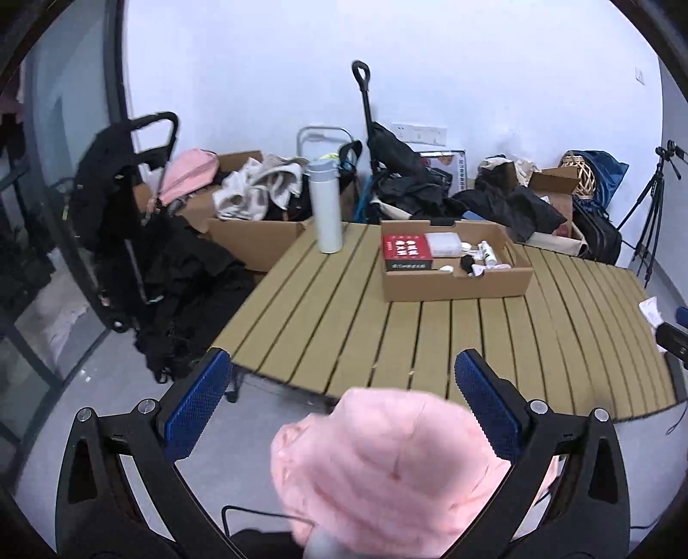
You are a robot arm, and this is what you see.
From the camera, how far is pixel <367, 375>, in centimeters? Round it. 38 centimeters, roughly.
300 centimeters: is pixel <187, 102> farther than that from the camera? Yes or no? no
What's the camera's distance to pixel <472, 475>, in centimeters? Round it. Roughly 18 centimeters from the viewpoint.
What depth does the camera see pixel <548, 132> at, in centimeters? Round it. Estimated at 77 centimeters.
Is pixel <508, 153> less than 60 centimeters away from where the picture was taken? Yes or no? no
